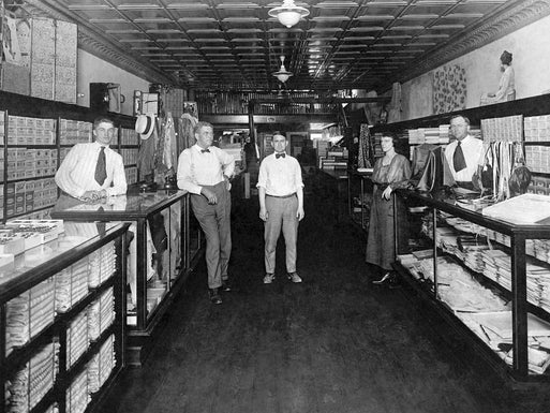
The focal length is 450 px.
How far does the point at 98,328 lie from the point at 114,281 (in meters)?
0.29

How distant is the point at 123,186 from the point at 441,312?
2860 millimetres

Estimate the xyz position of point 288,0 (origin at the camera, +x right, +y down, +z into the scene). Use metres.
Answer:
(0.12, -1.84, 4.05)

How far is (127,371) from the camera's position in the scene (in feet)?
8.88

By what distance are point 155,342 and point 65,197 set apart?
1.55m

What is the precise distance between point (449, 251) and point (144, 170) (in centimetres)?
359

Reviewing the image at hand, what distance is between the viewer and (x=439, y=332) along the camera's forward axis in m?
3.30

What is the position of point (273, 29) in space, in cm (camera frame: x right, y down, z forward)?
(-2, -254, 650)

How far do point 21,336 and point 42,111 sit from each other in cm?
369

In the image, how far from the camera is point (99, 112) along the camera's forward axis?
20.1 feet

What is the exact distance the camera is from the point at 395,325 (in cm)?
354

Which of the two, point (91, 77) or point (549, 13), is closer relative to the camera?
point (549, 13)

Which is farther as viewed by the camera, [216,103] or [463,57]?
[216,103]

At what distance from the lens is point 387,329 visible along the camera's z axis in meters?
3.46

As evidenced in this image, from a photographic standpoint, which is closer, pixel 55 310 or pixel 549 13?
pixel 55 310

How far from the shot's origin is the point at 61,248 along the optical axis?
188 centimetres

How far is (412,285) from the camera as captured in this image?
378 centimetres

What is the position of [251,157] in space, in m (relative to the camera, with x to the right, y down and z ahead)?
(-0.80, -1.67, 15.40)

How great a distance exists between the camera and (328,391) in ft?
8.28

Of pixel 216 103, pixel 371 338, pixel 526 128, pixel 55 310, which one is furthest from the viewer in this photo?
pixel 216 103

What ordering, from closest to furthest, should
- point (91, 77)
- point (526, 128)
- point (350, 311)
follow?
1. point (350, 311)
2. point (526, 128)
3. point (91, 77)

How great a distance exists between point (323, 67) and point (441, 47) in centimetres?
266

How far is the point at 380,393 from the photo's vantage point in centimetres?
250
